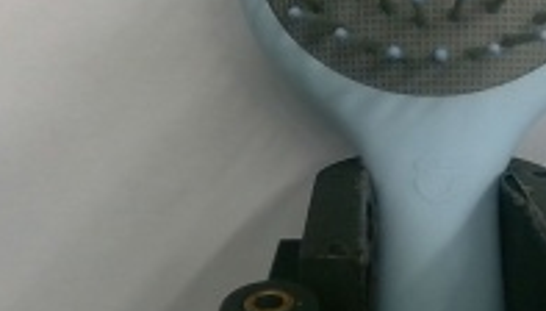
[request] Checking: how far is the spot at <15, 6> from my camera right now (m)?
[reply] Around 0.137 metres.
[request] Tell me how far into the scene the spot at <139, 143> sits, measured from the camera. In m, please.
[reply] Around 0.126 metres.
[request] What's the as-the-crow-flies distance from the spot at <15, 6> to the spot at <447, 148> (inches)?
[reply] Around 3.9 inches.
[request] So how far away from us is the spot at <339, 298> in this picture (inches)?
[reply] Around 2.9 inches.
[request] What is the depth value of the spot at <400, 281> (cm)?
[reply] Around 8.6 centimetres.
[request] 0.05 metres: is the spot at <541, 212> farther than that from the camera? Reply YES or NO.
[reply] YES.
